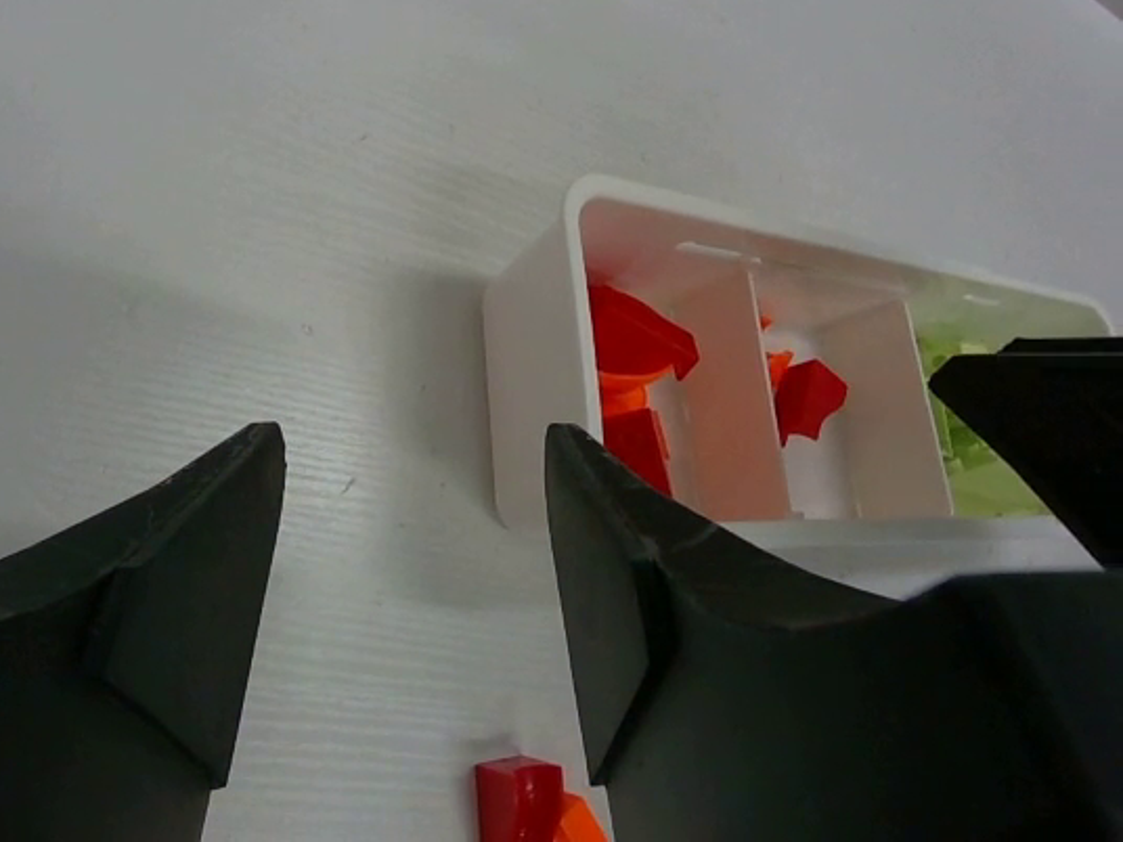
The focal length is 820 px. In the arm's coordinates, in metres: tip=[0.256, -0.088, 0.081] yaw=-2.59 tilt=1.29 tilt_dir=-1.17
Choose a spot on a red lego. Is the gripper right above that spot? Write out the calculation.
Red lego: at (520, 790)
Where the gripper would land: (291, 508)
Gap right in the picture ≈ 0.061 m
Gap up in the picture ≈ -0.069 m
Picture right, in the arm's axes = (cos(yaw), sin(yaw)) = (cos(-2.59), sin(-2.59)) = (-0.852, -0.524)
Picture up, in the arm's axes = (-sin(yaw), cos(yaw)) = (0.524, -0.852)
Move = gap right * picture right + gap up * picture up = 0.061 * (-0.852, -0.524) + (-0.069) * (0.524, -0.852) = (-0.088, 0.027) m
New position = tip + move = (0.256, -0.088) + (-0.088, 0.027) = (0.168, -0.061) m
Distance to move = sqrt((-0.088)^2 + 0.027^2) = 0.092 m
Lined up (within 0.02 m)? 0.092 >= 0.02, so no
